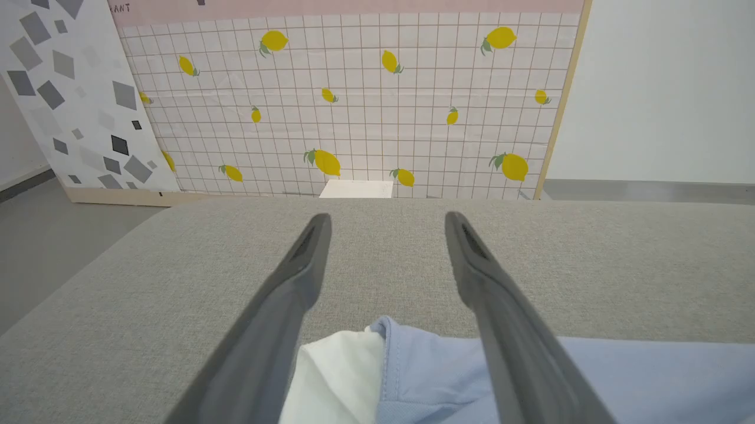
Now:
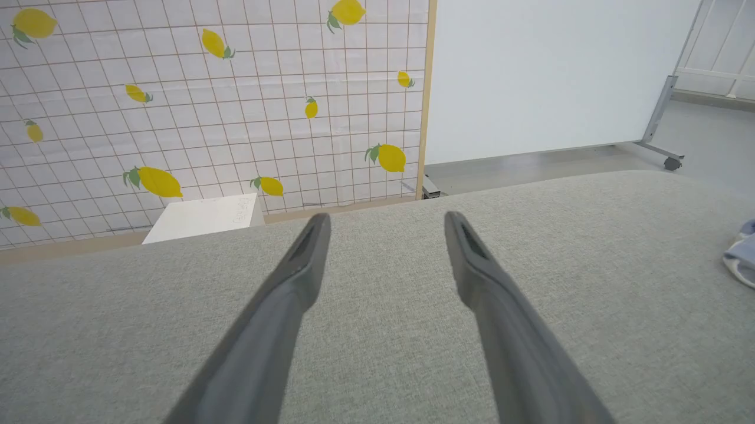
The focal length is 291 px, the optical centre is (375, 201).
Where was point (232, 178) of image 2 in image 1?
[377, 166]
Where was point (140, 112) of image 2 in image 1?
[327, 109]
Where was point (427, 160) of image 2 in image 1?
[549, 174]
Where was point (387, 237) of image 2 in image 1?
[533, 216]
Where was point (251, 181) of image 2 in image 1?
[391, 171]
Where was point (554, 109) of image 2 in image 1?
[700, 138]
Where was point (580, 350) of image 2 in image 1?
[680, 303]
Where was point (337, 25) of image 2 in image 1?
[489, 48]
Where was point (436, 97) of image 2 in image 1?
[566, 114]
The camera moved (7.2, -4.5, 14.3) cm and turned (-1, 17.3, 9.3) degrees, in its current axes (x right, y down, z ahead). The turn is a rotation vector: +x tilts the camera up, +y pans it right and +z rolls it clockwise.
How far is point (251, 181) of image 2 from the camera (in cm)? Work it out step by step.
In image 1: (391, 171)
Lens distortion: small
Corrected for the turn = (391, 171) rotated by (1, -17.3, -9.3) degrees = (296, 170)
Parallax in x = 296 − 251 = 45 px
Pixels from centre = 296 − 375 = -79 px
Depth = (focal length × move right − pixels from centre × move ahead) / parallax = (291 × 7.2 − (-79) × 14.3) / 45 = (2095.2 − (-1129.7)) / 45 = 3224.9 / 45 = 71.7 cm
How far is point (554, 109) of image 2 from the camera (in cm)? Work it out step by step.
In image 1: (700, 138)
Lens distortion: too large to triangulate
Depth by eye ≈ 101.9 cm
